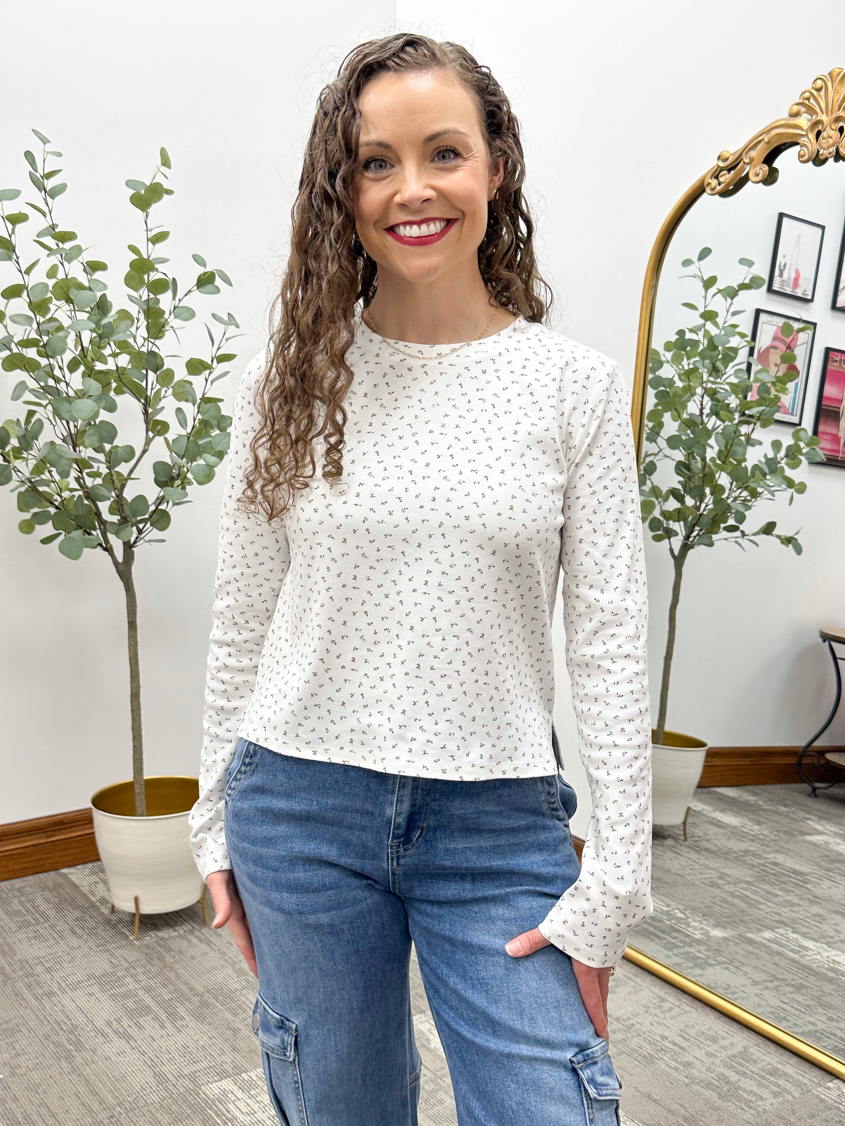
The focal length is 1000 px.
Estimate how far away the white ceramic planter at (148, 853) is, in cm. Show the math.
Opposite edges: (147, 777), (147, 914)
True size ≈ 33.9 cm
Size in pixels = 914 - 777 = 137 px
Depth = focal length * true size / size in pixels = 1000 * 33.9 / 137 = 247.4 cm
